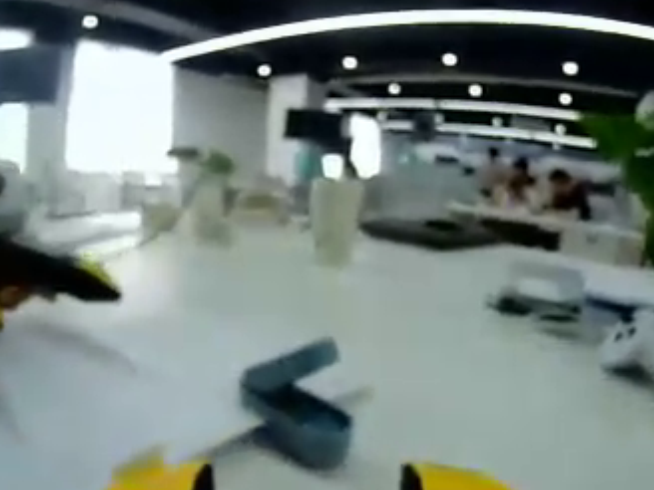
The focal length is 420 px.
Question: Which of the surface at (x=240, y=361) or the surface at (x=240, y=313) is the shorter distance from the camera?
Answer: The surface at (x=240, y=361).

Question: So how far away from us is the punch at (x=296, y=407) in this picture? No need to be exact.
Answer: Somewhere near 20 centimeters.

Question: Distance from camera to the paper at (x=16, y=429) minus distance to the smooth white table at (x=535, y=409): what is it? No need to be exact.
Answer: Estimated -7 centimeters.

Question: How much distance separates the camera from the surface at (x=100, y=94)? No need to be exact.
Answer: Roughly 446 centimeters from the viewpoint.

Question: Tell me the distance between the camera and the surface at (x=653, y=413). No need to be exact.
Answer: Estimated at 22 centimeters.

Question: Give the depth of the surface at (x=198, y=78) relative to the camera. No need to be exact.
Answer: 569 centimeters, roughly.

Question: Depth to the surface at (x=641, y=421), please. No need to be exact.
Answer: The surface at (x=641, y=421) sits about 21 centimeters away.

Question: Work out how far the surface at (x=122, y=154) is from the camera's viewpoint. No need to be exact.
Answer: It's about 480 centimeters away.

